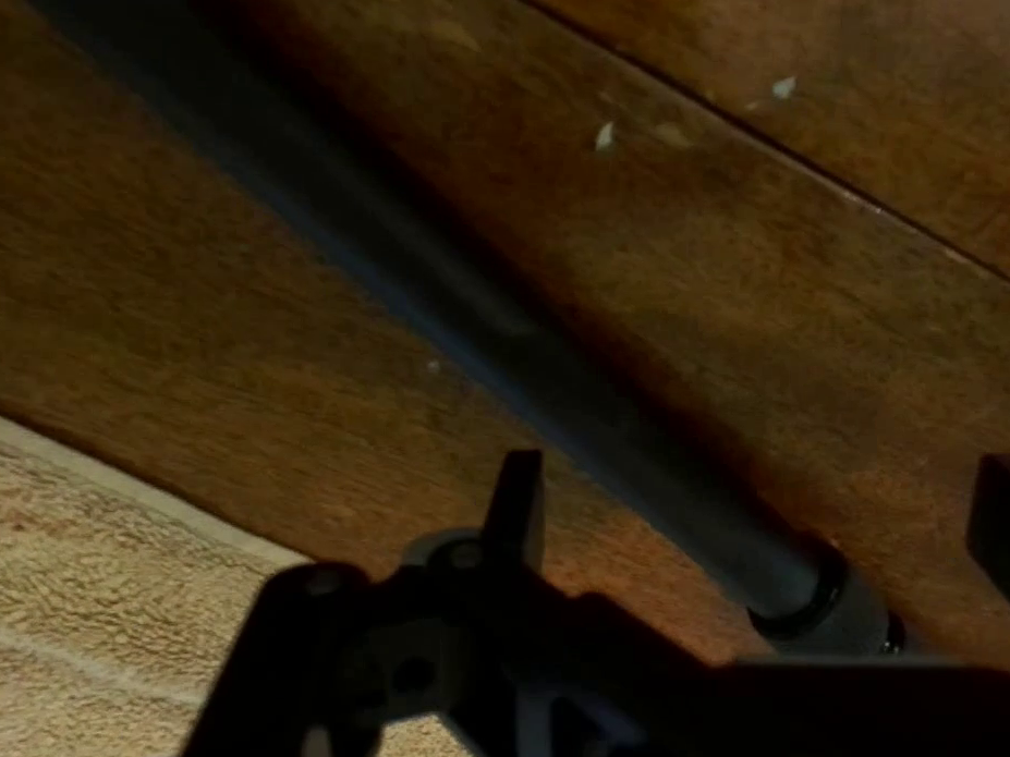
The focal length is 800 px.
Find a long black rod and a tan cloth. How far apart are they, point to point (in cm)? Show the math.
Long black rod: pixel (339, 188), depth ≈ 15.9 cm
Tan cloth: pixel (77, 584), depth ≈ 22.2 cm
Gap in the image plane ≈ 13.2 cm
Depth gap = 22.2 − 15.9 = 6.3 cm
Distance = √(gap in the image plane² + depth gap²) = √(13.2² + 6.3²) = 14.6 cm
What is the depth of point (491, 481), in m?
0.22
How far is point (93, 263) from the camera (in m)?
0.18
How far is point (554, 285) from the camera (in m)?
0.19
